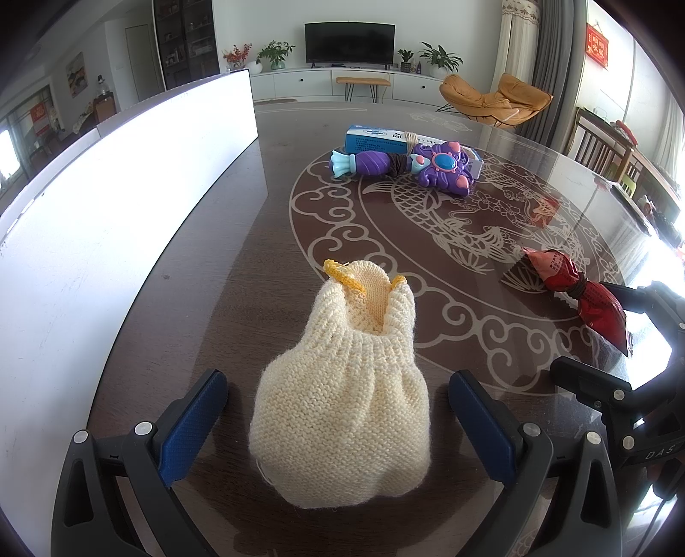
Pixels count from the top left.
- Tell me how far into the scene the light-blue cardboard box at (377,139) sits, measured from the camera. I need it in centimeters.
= 22.5
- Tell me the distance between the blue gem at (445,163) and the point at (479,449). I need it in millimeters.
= 215
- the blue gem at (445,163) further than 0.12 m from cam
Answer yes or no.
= yes
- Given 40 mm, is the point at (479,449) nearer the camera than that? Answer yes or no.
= no
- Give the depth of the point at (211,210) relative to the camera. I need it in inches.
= 7.8
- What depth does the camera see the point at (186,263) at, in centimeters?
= 16.3
